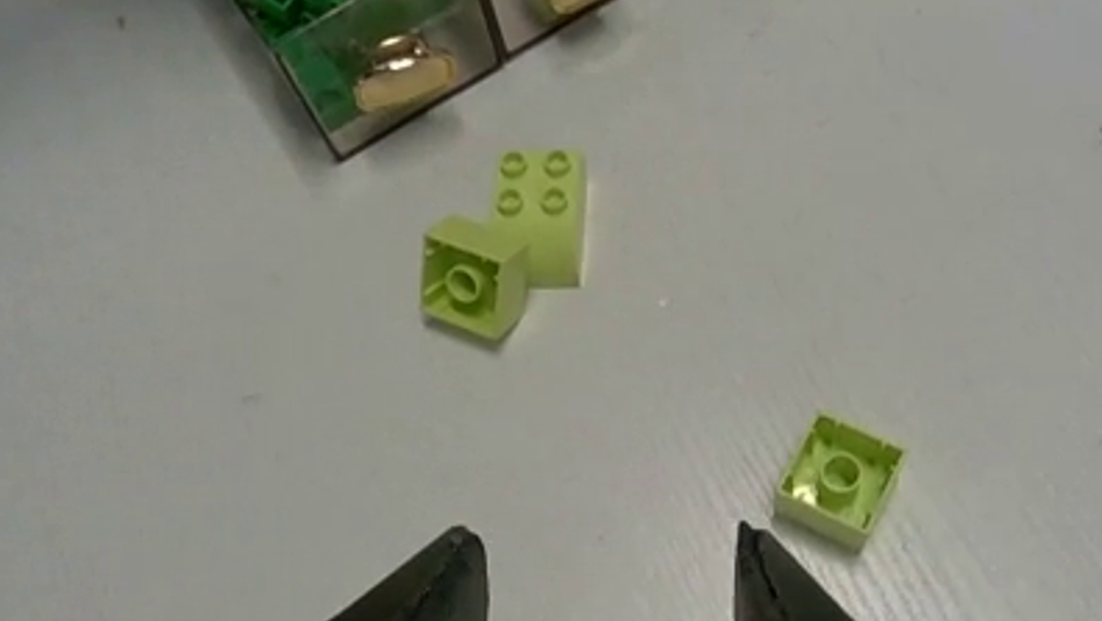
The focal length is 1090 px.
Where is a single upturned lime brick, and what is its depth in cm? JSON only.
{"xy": [839, 480], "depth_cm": 35.5}
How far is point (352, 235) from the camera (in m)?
0.417
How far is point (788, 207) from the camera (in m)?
0.407
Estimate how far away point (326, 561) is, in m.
0.367
